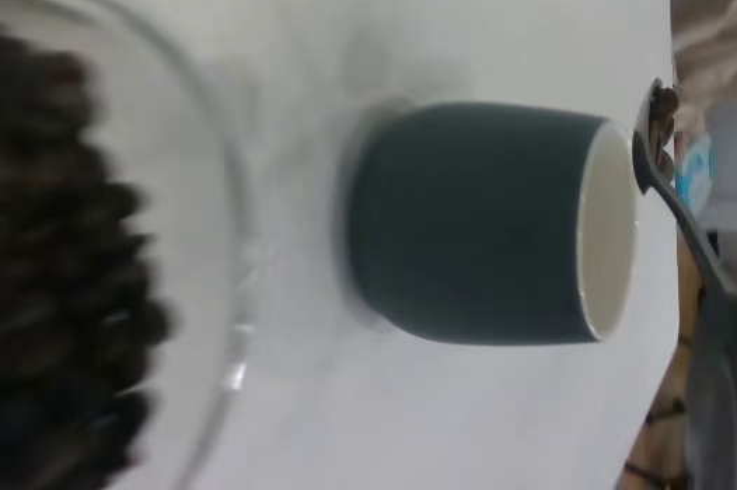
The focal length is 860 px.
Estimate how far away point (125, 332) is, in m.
0.13
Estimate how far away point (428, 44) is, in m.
0.37
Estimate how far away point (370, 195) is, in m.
0.31
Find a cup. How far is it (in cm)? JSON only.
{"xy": [491, 223], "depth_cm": 28.5}
